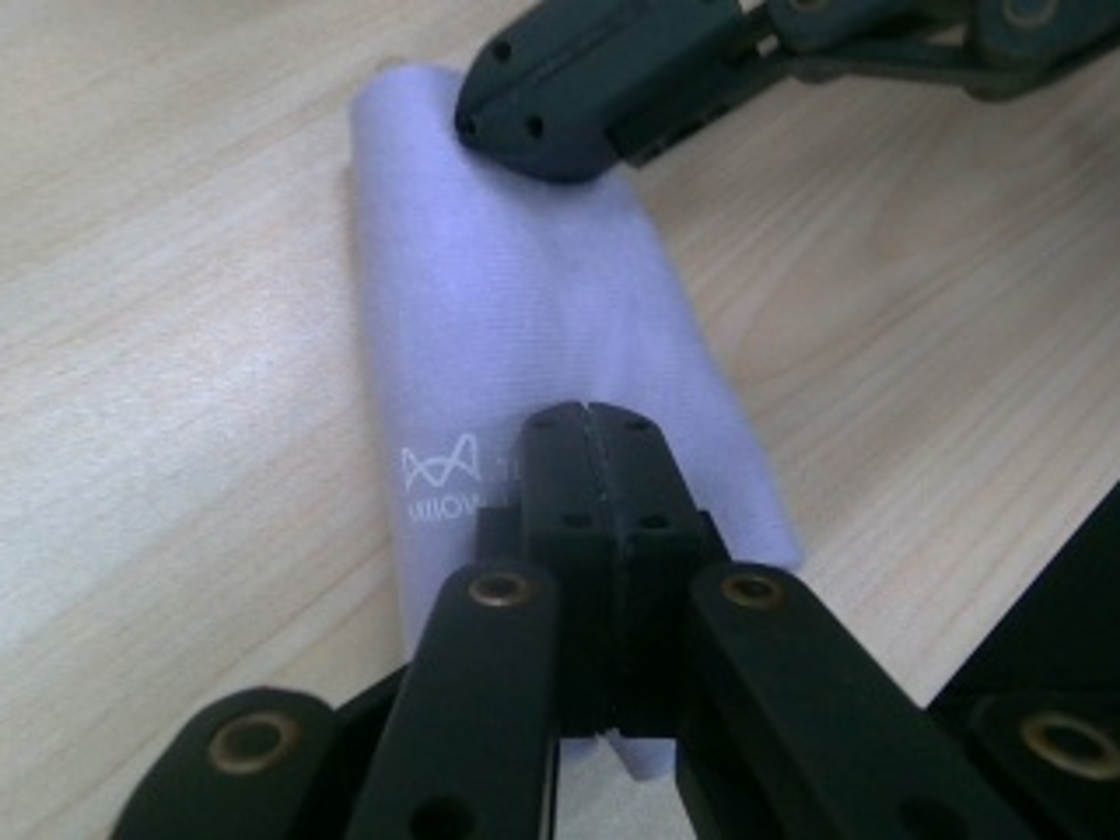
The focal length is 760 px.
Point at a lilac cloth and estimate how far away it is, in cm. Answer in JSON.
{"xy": [530, 309], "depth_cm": 9.5}
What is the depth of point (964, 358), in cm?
16.2
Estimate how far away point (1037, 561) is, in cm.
16.0
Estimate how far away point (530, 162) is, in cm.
9.7
